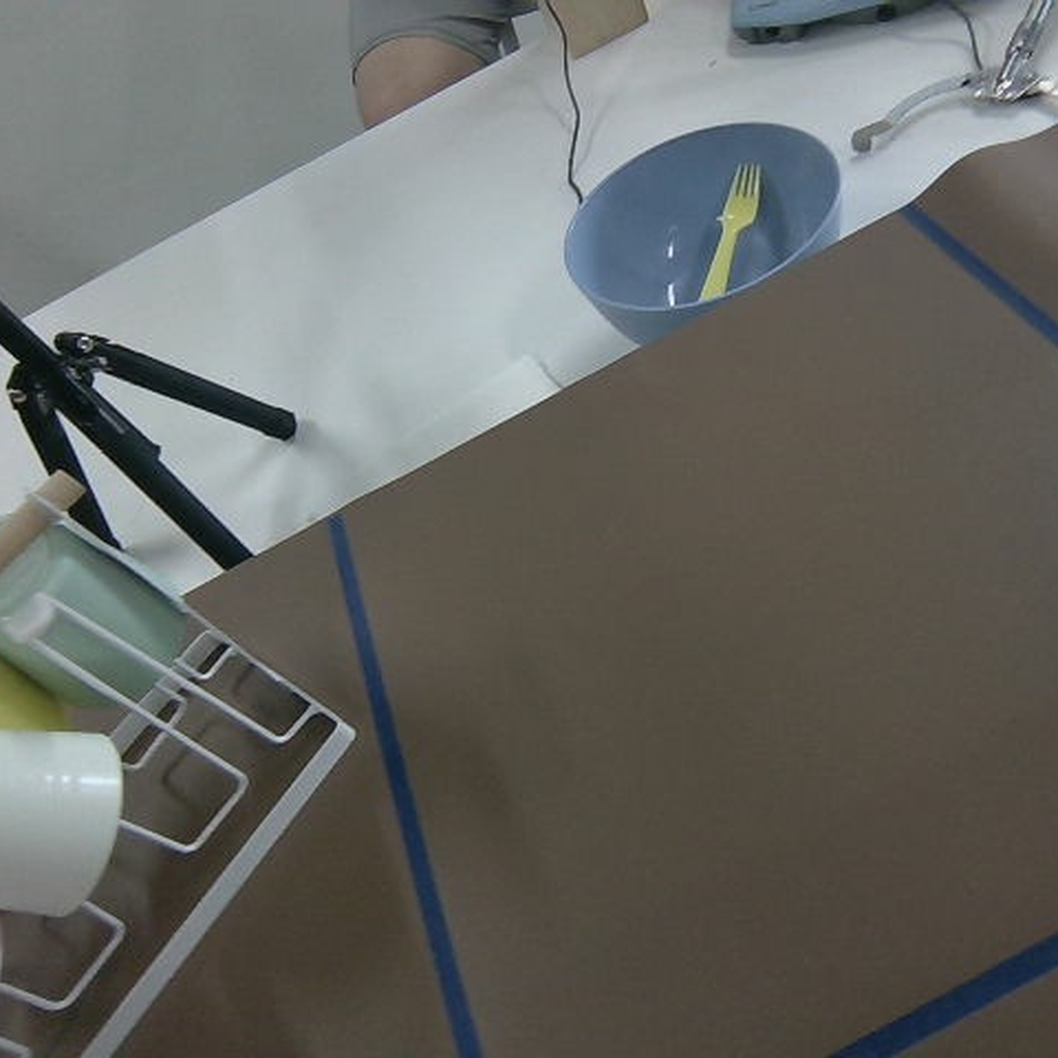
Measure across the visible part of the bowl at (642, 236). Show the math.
Physical size ≈ 19.2 cm
Edge pixels: (579, 287), (824, 147)
Size in the image = √((824 - 579)² + (287 - 147)²) = 282 px
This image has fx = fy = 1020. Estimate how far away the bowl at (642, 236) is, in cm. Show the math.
Depth = focal length × physical size / size in the image = 1020 × 19.2 / 282 = 69.4 cm
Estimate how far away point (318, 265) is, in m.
1.003
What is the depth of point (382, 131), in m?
1.127
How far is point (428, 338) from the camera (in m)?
0.874
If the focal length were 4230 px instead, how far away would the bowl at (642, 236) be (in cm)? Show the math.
Depth = focal length × physical size / size in the image = 4230 × 19.2 / 282 = 288.0 cm
